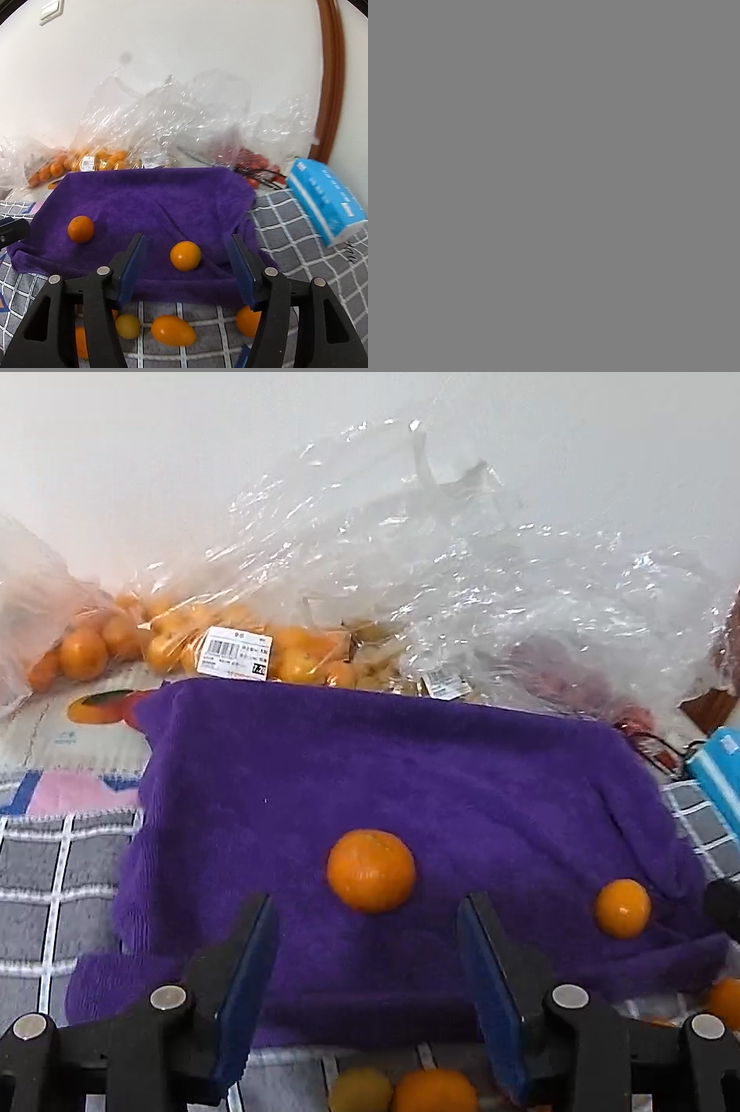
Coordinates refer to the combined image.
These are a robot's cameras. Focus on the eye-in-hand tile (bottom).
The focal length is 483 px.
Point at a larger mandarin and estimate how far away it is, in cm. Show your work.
Position in the image: (370, 870)
Edge pixels: (328, 858), (414, 884)
Apparent span = √((414 − 328)² + (884 − 858)²) = 90 px
Physical span ≈ 4.3 cm
Depth = focal length × physical span ÷ apparent span = 483 × 4.3 ÷ 90 = 23.1 cm
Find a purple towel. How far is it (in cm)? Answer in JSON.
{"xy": [416, 770], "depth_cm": 31.6}
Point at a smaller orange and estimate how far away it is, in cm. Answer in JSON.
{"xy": [623, 908], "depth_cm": 23.8}
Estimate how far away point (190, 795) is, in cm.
23.4
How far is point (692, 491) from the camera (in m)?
0.387
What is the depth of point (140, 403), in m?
0.262
